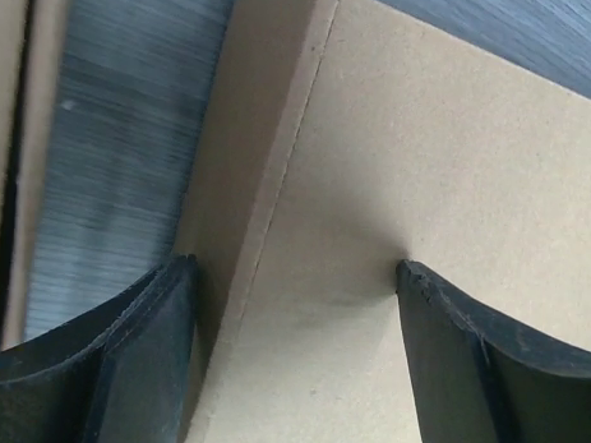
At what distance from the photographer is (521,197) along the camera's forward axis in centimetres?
16.0

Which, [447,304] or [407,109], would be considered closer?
[447,304]

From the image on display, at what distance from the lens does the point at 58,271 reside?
0.170 meters

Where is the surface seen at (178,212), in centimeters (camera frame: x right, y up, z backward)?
(-4.1, 0.3, -17.9)

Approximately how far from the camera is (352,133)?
12.6cm

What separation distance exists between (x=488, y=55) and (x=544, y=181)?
0.051 m

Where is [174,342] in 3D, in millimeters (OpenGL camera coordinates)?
(-28, -28, -119)

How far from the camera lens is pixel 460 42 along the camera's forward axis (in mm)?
130

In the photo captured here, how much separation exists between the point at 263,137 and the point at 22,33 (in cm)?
6.9

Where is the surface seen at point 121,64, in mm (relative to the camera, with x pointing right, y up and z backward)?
(-53, 48, -155)

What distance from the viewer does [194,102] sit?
0.167 m

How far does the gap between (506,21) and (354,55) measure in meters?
0.123

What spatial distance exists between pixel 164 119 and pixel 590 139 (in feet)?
0.470

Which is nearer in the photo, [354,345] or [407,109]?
[407,109]

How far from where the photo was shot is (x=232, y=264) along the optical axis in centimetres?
12.8

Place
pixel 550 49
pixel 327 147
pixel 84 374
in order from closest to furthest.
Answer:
pixel 84 374 < pixel 327 147 < pixel 550 49

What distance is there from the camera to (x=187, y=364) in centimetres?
13.3

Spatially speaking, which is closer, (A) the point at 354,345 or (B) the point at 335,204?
(B) the point at 335,204

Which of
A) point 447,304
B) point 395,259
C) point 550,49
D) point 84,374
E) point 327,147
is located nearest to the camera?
point 84,374

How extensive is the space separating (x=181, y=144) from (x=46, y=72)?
47 mm

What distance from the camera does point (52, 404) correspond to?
64 millimetres

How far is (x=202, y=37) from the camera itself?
0.161 m

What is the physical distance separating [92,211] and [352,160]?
91mm
